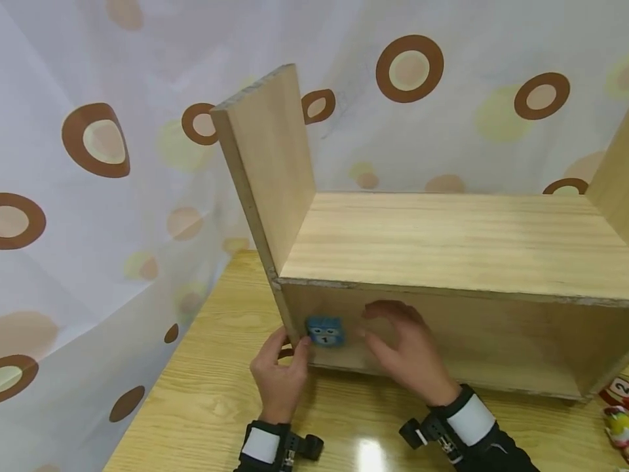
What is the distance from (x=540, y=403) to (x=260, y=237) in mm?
473

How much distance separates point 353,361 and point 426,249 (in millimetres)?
235

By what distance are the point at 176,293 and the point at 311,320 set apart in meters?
0.341

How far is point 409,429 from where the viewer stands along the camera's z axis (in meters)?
0.373

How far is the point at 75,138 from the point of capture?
1.348 ft

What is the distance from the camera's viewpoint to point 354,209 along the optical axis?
0.453m

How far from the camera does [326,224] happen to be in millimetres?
428

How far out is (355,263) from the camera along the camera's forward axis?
0.363 meters

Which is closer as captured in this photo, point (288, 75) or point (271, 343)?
point (288, 75)

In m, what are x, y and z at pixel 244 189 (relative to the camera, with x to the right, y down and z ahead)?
(-0.062, -0.046, 0.292)

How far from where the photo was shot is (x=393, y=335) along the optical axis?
14.98 inches

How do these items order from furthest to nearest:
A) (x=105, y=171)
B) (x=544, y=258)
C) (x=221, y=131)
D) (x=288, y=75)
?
(x=105, y=171) → (x=288, y=75) → (x=544, y=258) → (x=221, y=131)

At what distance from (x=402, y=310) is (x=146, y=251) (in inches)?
16.30

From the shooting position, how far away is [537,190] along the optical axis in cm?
58.4

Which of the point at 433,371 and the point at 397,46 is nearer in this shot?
the point at 433,371

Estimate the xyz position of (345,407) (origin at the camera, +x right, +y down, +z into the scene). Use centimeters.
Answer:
(4.7, 29.1, 49.5)

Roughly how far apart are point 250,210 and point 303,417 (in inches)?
15.17

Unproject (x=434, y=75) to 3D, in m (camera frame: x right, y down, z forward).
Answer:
(0.184, -0.273, 0.493)

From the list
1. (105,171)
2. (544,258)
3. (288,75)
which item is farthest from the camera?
(105,171)

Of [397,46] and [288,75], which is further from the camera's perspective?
[397,46]

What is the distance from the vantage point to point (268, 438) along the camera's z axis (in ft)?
1.325

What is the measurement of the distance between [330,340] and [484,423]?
231 mm

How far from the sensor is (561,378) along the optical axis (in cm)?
42.6
